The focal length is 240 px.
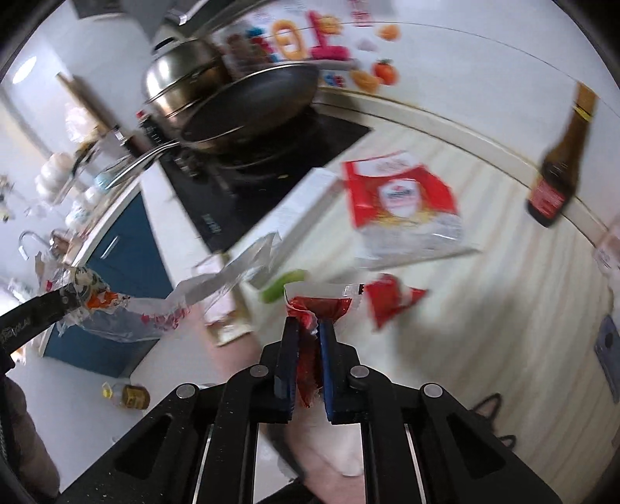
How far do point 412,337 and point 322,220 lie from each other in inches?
7.93

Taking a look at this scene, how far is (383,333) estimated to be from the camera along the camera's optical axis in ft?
0.816

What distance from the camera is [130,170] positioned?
0.369 m

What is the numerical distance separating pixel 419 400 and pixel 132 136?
41.14 inches

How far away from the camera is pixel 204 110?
427 millimetres

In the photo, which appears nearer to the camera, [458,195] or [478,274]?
[478,274]

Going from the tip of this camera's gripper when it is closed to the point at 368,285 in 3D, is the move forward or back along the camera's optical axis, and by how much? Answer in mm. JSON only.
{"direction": "forward", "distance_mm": 135}

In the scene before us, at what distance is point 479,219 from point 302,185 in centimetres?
26.6

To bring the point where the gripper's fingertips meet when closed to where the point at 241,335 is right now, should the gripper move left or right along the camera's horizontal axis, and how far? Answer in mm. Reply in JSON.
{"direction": "left", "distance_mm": 88}

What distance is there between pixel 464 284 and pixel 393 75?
0.396m

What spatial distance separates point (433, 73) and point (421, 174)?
0.200m

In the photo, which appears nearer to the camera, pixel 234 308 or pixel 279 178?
pixel 234 308

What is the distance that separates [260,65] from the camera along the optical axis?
0.579m

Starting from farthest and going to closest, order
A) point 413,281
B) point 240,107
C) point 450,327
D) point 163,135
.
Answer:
point 163,135
point 240,107
point 413,281
point 450,327

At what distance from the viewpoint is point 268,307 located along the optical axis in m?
0.306

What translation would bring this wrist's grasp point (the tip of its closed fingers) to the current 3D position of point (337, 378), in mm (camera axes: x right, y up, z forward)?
(9, -2, -56)

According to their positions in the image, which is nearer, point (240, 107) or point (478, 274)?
point (478, 274)

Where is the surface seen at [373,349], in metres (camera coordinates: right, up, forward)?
(0.071, -0.095, 0.243)

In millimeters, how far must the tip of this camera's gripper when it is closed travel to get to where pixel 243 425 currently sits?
83

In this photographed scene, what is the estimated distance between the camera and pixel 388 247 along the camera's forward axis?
0.936 feet

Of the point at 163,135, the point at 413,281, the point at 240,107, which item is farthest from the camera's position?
the point at 163,135

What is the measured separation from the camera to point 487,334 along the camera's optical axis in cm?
20.7

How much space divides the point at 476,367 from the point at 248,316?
29.0cm

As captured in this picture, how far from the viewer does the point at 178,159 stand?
1.793ft

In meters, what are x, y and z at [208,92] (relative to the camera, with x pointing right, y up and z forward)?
(-0.288, 0.490, 0.520)

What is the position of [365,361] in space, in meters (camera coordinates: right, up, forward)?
(0.062, -0.107, 0.238)

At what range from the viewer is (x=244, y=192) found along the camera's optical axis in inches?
16.81
